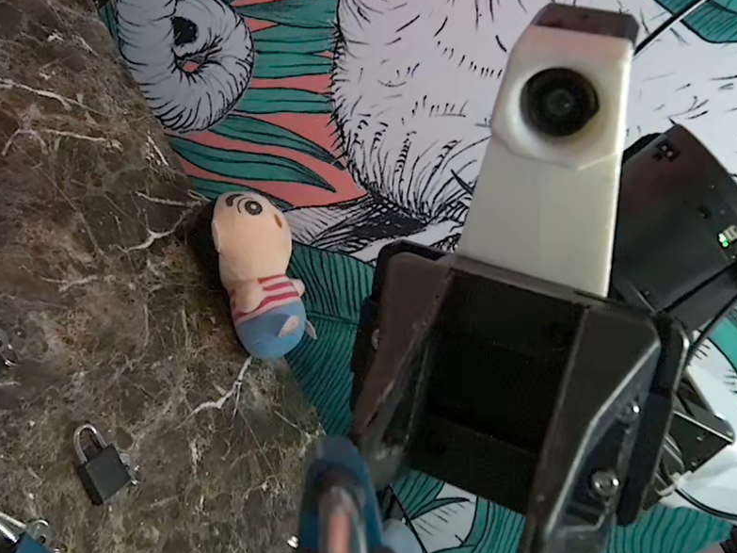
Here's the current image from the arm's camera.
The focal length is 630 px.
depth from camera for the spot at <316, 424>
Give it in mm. Roughly 762 mm from the viewpoint.
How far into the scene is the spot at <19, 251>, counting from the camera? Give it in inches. That's 18.7 in.
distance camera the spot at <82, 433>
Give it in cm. 45.6 cm or so.
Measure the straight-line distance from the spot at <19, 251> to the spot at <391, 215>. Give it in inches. About 16.9 in.
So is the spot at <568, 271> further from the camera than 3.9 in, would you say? yes
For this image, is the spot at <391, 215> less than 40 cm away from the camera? no
